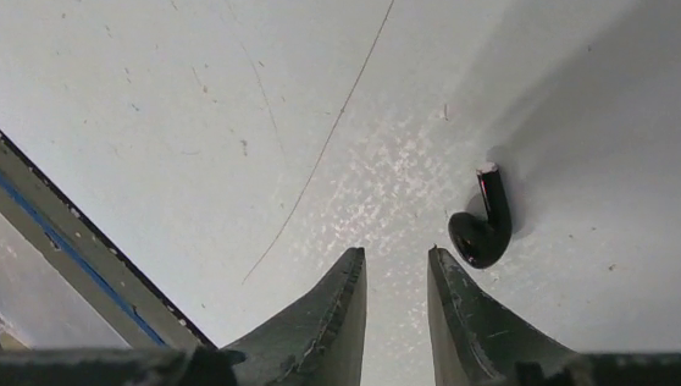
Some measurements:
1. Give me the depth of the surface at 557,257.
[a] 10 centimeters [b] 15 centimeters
b
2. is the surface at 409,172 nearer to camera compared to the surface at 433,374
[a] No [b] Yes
b
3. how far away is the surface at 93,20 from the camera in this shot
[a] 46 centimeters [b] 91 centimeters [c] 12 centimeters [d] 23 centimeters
d
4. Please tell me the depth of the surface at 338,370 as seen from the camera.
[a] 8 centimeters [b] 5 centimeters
a
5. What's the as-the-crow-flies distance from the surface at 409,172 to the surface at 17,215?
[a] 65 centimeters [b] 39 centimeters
b
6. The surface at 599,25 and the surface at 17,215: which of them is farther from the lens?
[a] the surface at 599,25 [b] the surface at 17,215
b
